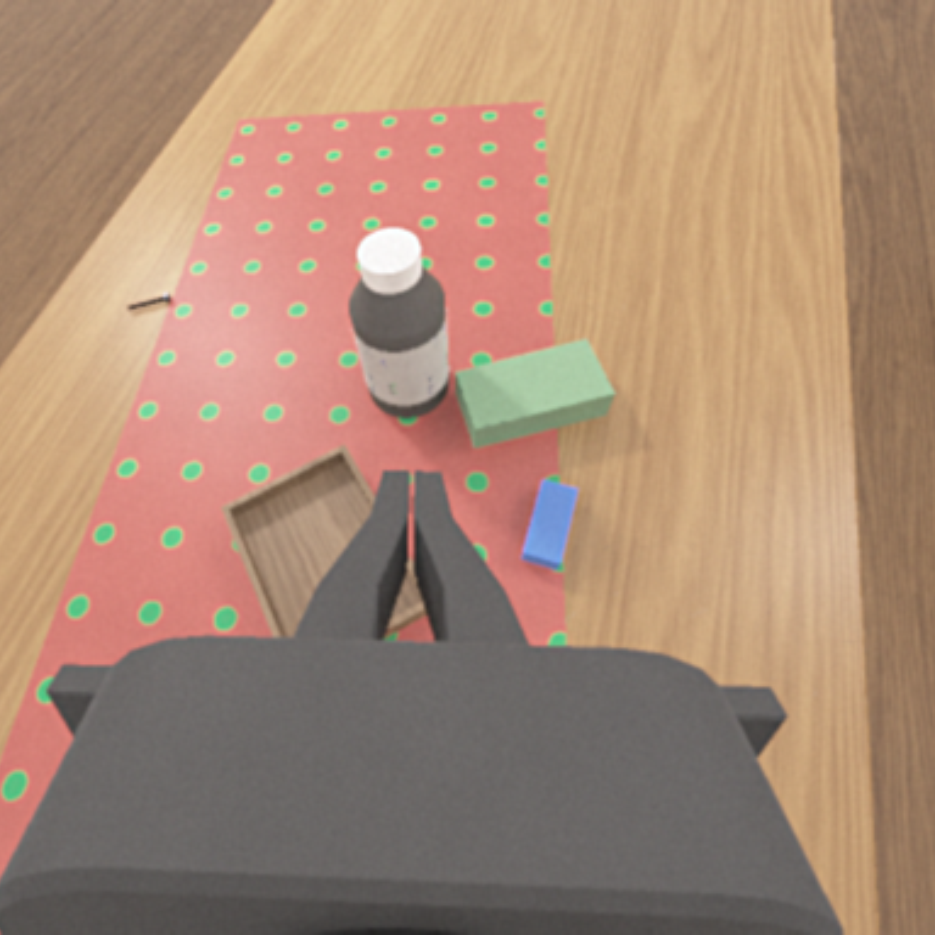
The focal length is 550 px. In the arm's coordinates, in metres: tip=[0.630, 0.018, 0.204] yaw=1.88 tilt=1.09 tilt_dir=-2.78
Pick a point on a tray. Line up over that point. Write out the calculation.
Tray: at (305, 536)
Spot straight below the gripper: (437, 627)
Offset right in the picture ≈ -0.075 m
Offset up in the picture ≈ 0.050 m
Picture right, in the arm's axes = (cos(yaw), sin(yaw)) = (cos(1.88), sin(1.88)) = (-0.304, 0.953)
Picture up, in the arm's axes = (-sin(yaw), cos(yaw)) = (-0.953, -0.304)
Move = offset right × picture right + offset up × picture up = -0.075 × (-0.304, 0.953) + 0.050 × (-0.953, -0.304) = (-0.025, -0.087) m
Target = tip + move = (0.630, 0.018) + (-0.025, -0.087) = (0.605, -0.069) m
Distance to move = √((-0.025)² + (-0.087)²) = 0.091 m
Lined up before the move (within 0.02 m)? 0.091 ≥ 0.02, so no
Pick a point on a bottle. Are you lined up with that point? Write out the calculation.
Bottle: at (400, 325)
Spot straight below the gripper: (437, 627)
Offset right in the picture ≈ -0.014 m
Offset up in the picture ≈ 0.134 m
Picture right, in the arm's axes = (cos(yaw), sin(yaw)) = (cos(1.88), sin(1.88)) = (-0.304, 0.953)
Picture up, in the arm's axes = (-sin(yaw), cos(yaw)) = (-0.953, -0.304)
Move = offset right × picture right + offset up × picture up = -0.014 × (-0.304, 0.953) + 0.134 × (-0.953, -0.304) = (-0.123, -0.054) m
Target = tip + move = (0.630, 0.018) + (-0.123, -0.054) = (0.507, -0.036) m
Distance to move = √((-0.123)² + (-0.054)²) = 0.134 m
Lined up (within 0.02 m)? 0.134 ≥ 0.02, so no
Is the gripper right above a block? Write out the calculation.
Block: at (549, 524)
Spot straight below the gripper: (437, 627)
Offset right in the picture ≈ 0.061 m
Offset up in the picture ≈ 0.052 m
Picture right, in the arm's axes = (cos(yaw), sin(yaw)) = (cos(1.88), sin(1.88)) = (-0.304, 0.953)
Picture up, in the arm's axes = (-sin(yaw), cos(yaw)) = (-0.953, -0.304)
Move = offset right × picture right + offset up × picture up = 0.061 × (-0.304, 0.953) + 0.052 × (-0.953, -0.304) = (-0.068, 0.042) m
Target = tip + move = (0.630, 0.018) + (-0.068, 0.042) = (0.562, 0.060) m
Distance to move = √((-0.068)² + 0.042²) = 0.080 m
Lined up (within 0.02 m)? 0.080 ≥ 0.02, so no
